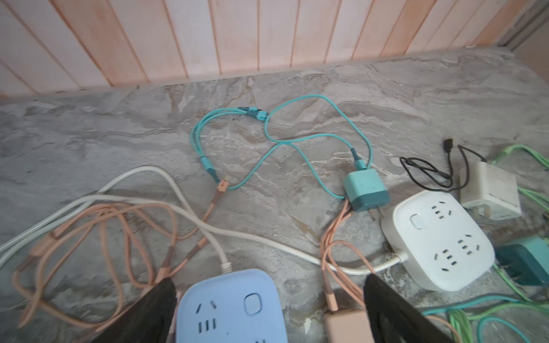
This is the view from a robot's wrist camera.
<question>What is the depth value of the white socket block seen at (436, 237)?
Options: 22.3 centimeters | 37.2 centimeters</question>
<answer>22.3 centimeters</answer>
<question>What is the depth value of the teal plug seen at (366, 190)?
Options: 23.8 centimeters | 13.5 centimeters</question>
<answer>23.8 centimeters</answer>
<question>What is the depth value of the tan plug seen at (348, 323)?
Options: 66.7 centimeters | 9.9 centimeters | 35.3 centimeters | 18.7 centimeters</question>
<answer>18.7 centimeters</answer>
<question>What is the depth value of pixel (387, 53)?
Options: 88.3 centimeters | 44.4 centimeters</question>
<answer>44.4 centimeters</answer>
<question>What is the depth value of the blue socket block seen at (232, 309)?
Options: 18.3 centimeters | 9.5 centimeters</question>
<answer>18.3 centimeters</answer>
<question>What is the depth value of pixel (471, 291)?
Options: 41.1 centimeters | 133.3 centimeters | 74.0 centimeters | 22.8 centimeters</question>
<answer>22.8 centimeters</answer>
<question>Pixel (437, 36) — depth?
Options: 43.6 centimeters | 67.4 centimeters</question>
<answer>43.6 centimeters</answer>
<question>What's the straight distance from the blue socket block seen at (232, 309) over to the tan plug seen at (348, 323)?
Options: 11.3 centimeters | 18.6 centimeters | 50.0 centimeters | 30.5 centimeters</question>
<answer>11.3 centimeters</answer>
